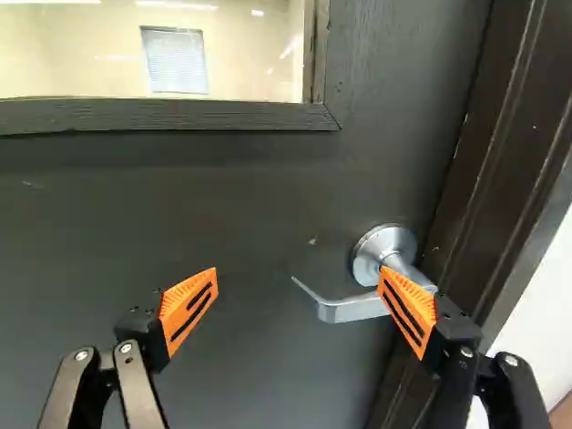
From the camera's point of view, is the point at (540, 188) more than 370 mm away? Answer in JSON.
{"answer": false}
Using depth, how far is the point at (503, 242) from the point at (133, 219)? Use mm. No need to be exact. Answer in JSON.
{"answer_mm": 335}
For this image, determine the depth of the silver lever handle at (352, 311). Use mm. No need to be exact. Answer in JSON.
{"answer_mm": 191}
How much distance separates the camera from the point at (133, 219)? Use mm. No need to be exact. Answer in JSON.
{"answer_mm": 185}
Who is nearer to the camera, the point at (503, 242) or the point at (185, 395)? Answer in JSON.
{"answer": "point at (503, 242)"}
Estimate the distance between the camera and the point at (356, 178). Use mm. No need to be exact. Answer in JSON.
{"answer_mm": 218}
